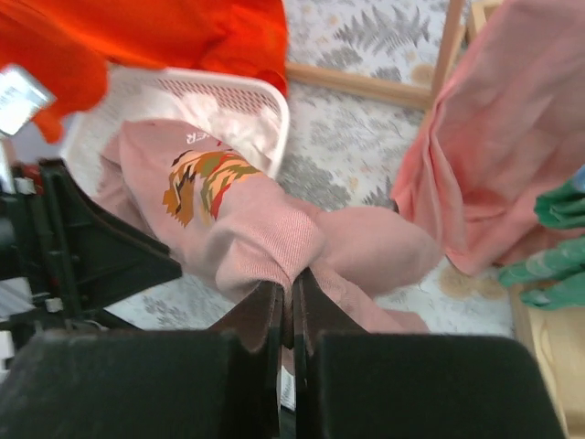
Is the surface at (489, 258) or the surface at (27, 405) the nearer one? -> the surface at (27, 405)
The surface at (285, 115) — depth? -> 48.5 cm
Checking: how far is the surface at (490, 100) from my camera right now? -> 31.1 cm
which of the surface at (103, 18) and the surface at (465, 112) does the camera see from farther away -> the surface at (103, 18)
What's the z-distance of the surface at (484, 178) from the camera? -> 40.4 cm
